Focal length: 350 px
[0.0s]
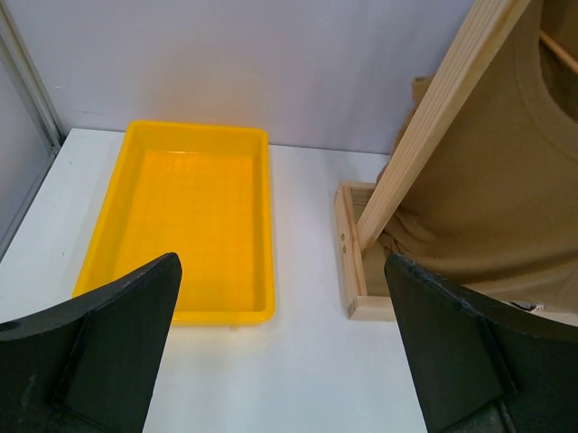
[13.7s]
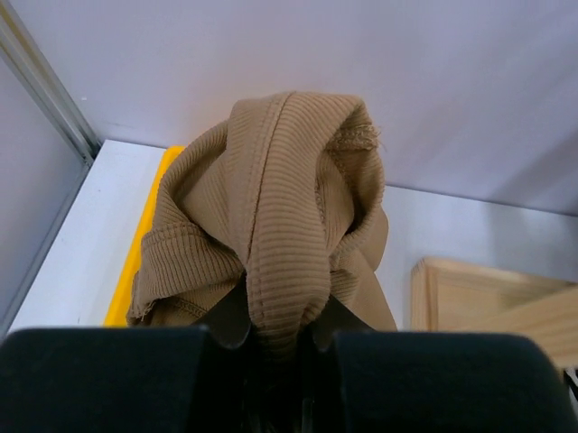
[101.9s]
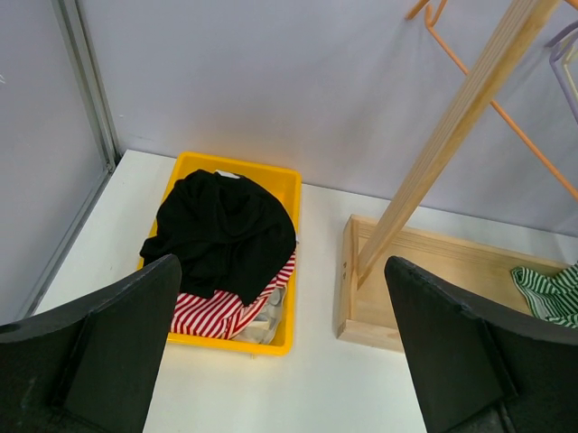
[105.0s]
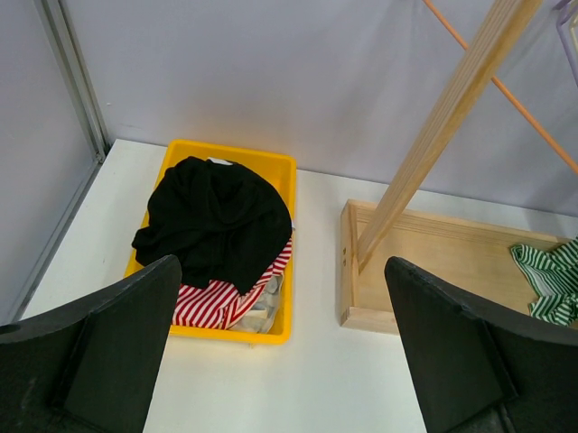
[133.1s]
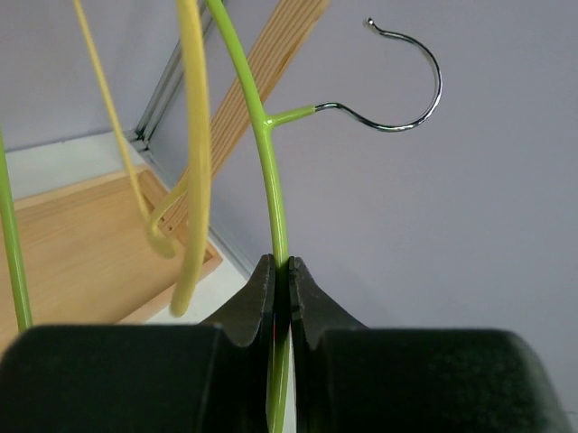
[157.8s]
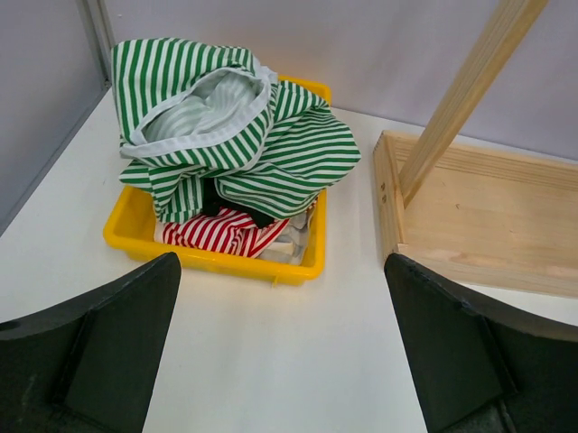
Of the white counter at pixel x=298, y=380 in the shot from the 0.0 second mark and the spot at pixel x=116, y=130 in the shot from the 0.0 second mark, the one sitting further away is the spot at pixel x=116, y=130 in the shot from the 0.0 second mark.
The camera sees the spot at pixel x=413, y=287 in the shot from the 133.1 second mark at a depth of 63.4 cm.
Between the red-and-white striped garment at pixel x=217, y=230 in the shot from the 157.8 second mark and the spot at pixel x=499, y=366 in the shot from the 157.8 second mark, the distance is 34.2 cm.
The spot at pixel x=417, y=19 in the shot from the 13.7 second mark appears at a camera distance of 32.1 cm.
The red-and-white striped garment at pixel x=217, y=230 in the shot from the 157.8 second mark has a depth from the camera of 39.1 cm.
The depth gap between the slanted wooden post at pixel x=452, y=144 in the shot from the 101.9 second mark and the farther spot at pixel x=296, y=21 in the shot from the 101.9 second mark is 12.8 cm.
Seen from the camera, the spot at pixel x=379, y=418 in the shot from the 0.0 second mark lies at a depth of 44.4 cm.
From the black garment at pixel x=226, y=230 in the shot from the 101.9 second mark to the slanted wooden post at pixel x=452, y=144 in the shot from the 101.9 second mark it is 29.1 cm.
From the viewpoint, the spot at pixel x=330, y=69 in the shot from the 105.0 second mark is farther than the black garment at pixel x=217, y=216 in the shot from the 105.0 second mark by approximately 13.0 cm.
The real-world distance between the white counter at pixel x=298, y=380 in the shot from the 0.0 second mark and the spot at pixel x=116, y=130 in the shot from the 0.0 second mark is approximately 56.6 cm.
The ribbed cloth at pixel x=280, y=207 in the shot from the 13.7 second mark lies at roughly 8.9 cm from the camera.
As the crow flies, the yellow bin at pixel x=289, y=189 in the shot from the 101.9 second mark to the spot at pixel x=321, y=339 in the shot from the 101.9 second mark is 30.3 cm.
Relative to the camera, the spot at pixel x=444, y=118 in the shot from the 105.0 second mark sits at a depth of 38.1 cm.
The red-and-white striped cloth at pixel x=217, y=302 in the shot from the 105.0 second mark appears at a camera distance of 47.0 cm.
